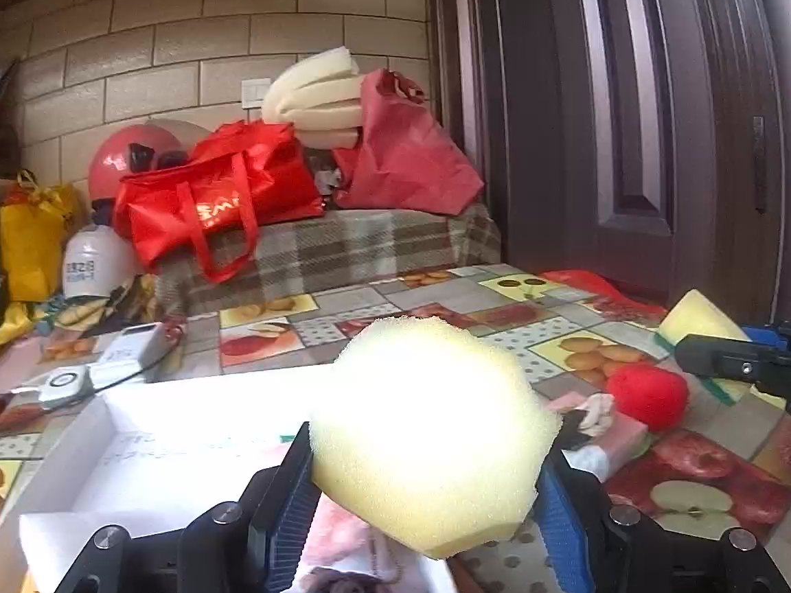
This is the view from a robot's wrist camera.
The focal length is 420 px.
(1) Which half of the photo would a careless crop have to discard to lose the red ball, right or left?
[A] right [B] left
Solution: A
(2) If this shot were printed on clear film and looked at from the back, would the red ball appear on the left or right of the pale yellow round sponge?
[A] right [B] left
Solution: B
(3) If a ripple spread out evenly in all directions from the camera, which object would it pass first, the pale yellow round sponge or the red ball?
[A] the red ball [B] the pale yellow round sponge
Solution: B
